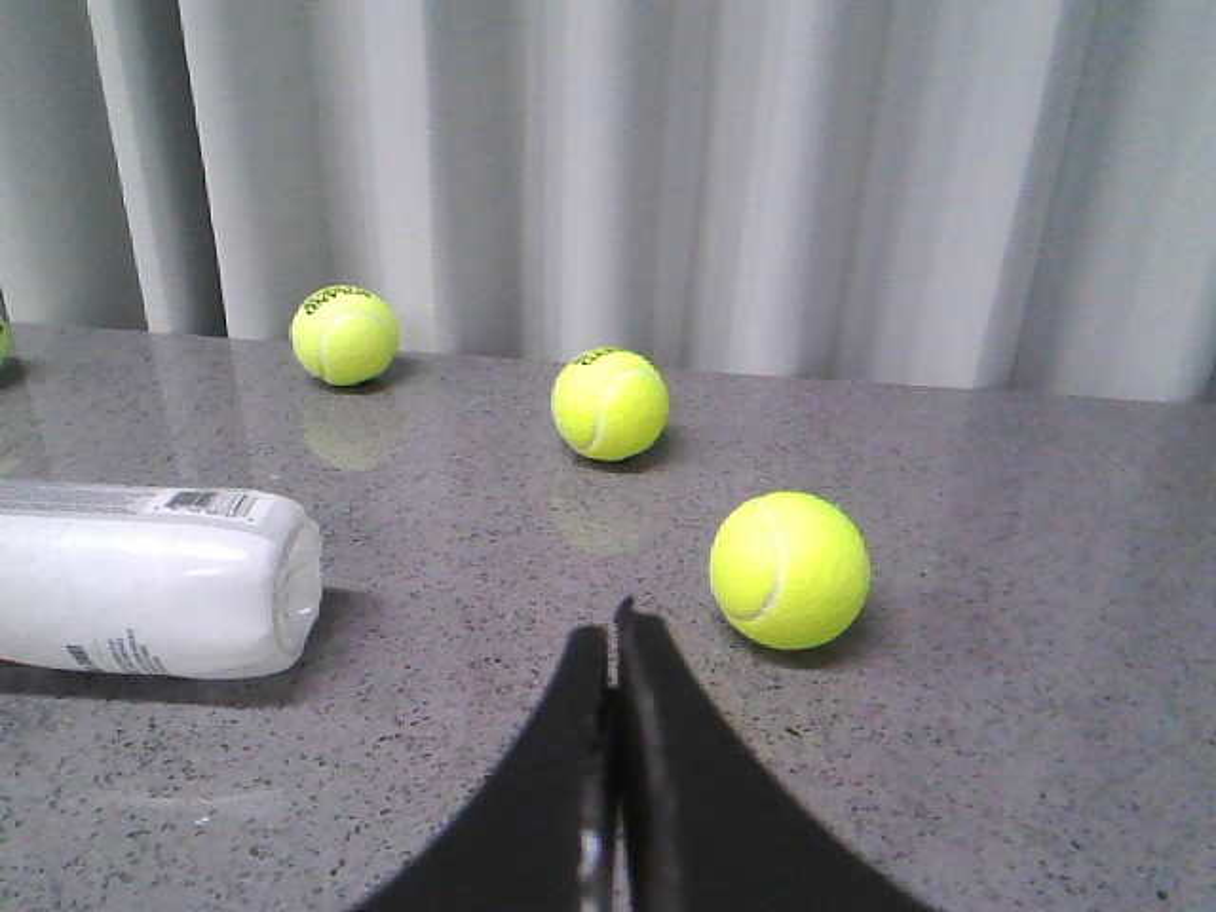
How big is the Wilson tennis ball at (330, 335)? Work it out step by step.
True span ≈ 6.8 cm
Edge pixels: (291, 335), (398, 335)
Span in the image = 398 - 291 = 107 px
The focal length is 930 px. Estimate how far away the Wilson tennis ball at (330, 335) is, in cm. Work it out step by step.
Depth = focal length · true span / span in the image = 930 · 6.8 / 107 = 59.1 cm
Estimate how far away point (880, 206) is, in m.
0.666
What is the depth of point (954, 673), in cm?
39.5
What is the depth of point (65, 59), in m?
0.665
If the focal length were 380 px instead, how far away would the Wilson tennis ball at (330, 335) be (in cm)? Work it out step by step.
Depth = focal length · true span / span in the image = 380 · 6.8 / 107 = 24.1 cm
